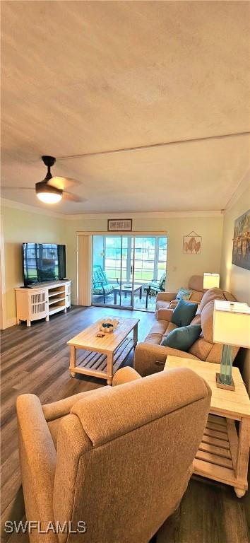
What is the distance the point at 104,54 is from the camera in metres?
0.98

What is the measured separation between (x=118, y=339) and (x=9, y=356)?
161 centimetres

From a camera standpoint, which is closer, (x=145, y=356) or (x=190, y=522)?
(x=190, y=522)

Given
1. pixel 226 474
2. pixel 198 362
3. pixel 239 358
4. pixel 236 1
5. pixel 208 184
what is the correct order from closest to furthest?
pixel 236 1 → pixel 226 474 → pixel 198 362 → pixel 239 358 → pixel 208 184

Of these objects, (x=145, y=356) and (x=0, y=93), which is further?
(x=145, y=356)

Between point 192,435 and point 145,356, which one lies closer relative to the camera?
point 192,435

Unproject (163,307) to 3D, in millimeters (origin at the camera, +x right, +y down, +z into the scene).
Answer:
(720, 667, 4156)

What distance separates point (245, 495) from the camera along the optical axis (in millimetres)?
1415

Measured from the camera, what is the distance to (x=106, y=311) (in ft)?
18.3

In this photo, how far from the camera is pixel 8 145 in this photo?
6.20 feet

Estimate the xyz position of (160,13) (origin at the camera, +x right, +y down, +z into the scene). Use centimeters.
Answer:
(13, -94, 81)

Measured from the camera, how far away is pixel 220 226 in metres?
4.86

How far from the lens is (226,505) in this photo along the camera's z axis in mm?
1349

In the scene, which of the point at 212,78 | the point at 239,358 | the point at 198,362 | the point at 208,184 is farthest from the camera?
the point at 208,184

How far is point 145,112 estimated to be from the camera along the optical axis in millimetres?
1405

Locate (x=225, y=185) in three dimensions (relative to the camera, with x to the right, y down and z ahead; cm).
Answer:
(134, -114, 295)

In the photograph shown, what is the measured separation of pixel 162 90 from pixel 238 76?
0.37 metres

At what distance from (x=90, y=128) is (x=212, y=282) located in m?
3.07

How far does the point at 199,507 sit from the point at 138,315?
397 centimetres

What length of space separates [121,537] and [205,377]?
3.49 ft

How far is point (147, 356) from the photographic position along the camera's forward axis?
2.12 meters

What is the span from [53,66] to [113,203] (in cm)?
333

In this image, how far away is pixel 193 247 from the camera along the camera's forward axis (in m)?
5.11
